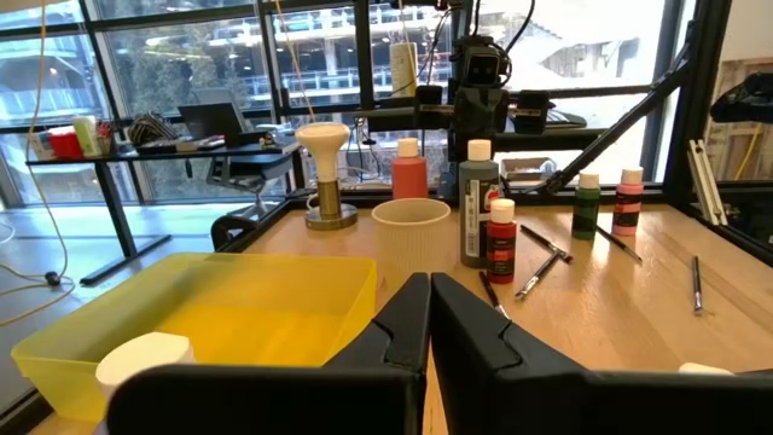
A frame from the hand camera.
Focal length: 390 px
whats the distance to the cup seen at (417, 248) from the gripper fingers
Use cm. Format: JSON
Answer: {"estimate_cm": 28.5}
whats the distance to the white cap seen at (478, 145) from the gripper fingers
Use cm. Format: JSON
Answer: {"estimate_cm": 39.4}
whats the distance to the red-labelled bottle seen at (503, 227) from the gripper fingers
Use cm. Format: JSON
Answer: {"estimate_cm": 35.9}
